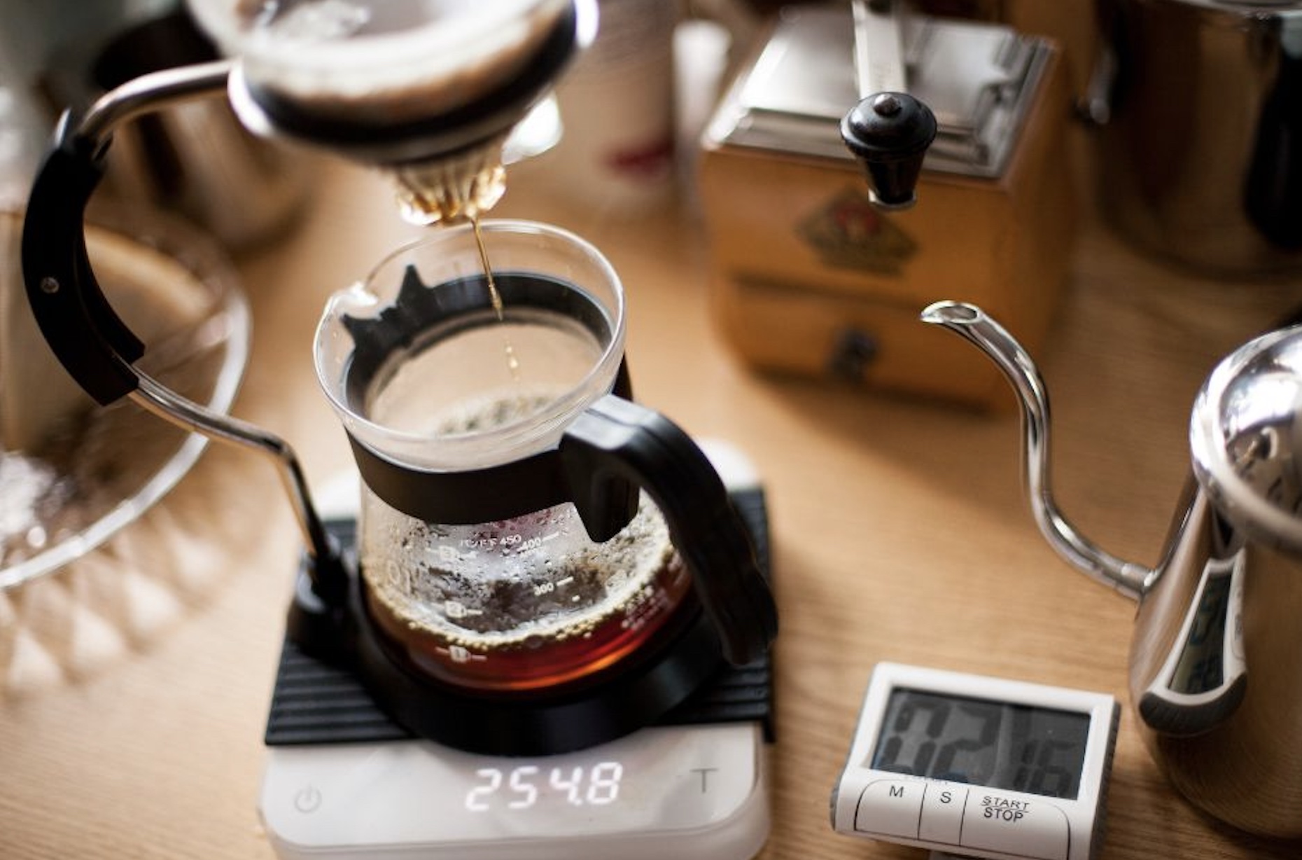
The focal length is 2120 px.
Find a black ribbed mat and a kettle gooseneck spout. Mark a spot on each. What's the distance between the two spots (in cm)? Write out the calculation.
Black ribbed mat: at (360, 719), depth: about 69.6 cm
Kettle gooseneck spout: at (1038, 445), depth: about 64.1 cm
Difference in the image plane: about 23.2 cm
Depth difference = 69.6 - 64.1 = 5.5 cm
Distance = sqrt(difference in the image plane^2 + depth difference^2) = sqrt(23.2^2 + 5.5^2) = 23.8 cm
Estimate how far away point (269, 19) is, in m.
0.549
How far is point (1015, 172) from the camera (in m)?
0.720
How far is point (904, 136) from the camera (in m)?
0.605
